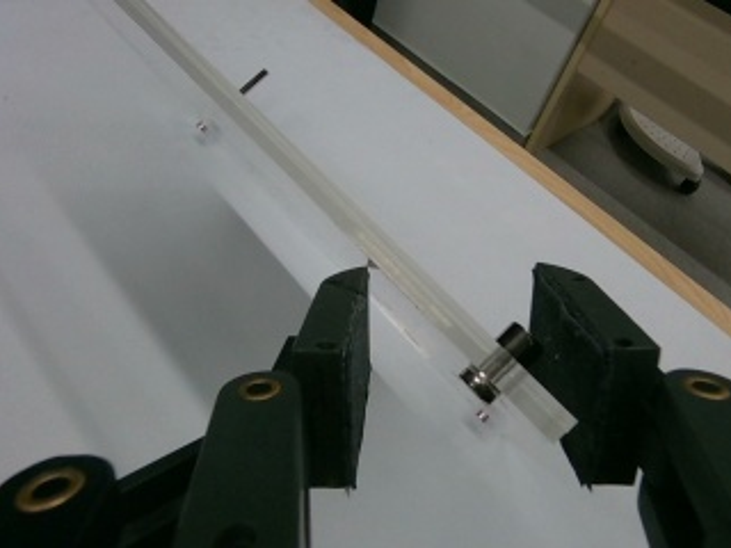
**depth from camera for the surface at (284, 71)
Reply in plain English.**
Approximately 49.7 centimetres.

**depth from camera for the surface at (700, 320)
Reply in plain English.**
Approximately 38.7 centimetres.

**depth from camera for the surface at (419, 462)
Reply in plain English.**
Approximately 27.3 centimetres.

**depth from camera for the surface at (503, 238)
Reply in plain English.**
Approximately 40.3 centimetres.

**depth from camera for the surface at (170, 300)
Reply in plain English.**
Approximately 31.0 centimetres.

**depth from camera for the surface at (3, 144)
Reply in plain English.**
Approximately 36.4 centimetres.

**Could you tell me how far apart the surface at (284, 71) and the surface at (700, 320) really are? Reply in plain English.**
Roughly 44.2 centimetres.

